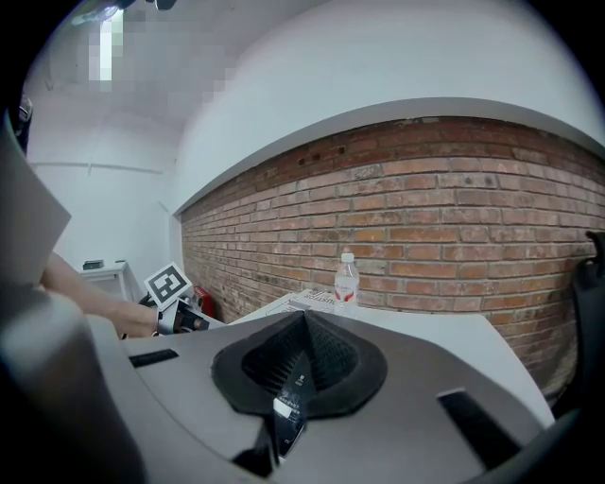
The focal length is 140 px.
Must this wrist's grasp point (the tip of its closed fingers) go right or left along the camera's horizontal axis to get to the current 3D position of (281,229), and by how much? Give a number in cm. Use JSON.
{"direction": "left", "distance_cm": 10.6}

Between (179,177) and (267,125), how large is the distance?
193.2 centimetres

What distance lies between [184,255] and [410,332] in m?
2.618

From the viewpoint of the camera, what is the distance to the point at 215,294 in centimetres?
121.6

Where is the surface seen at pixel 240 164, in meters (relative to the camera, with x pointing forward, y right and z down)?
(0.705, -0.351, -0.420)

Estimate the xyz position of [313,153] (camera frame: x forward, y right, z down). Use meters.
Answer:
(0.592, 0.044, -0.395)

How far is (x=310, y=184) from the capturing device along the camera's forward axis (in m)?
0.609

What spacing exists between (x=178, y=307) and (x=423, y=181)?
692mm

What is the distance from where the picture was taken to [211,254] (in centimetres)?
120.3

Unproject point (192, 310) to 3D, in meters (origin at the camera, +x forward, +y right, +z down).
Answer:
(0.177, -0.174, 0.110)

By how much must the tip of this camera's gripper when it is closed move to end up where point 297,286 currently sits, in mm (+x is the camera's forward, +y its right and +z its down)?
(560, -24, 170)

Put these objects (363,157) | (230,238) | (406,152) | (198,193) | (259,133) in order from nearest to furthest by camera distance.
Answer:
1. (406,152)
2. (363,157)
3. (259,133)
4. (230,238)
5. (198,193)

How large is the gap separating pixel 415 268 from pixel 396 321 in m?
0.185

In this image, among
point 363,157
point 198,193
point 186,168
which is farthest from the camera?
point 186,168

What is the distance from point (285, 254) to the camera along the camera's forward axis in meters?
0.697

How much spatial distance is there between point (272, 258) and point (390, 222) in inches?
22.68

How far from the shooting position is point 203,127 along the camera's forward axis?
1.076 meters

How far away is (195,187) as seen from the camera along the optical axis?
1.073 metres

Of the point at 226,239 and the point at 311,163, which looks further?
the point at 226,239

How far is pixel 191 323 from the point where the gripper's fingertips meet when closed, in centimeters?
19.3

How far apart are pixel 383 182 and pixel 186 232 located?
7.587ft

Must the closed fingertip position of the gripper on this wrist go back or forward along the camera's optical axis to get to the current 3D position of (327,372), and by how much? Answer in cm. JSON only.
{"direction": "back", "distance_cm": 3.8}

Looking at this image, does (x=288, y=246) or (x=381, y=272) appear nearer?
(x=381, y=272)

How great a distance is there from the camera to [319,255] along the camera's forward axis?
59.7 cm

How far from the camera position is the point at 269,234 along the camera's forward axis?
0.754 metres

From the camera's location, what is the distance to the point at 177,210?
1584mm

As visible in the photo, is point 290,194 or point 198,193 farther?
point 198,193
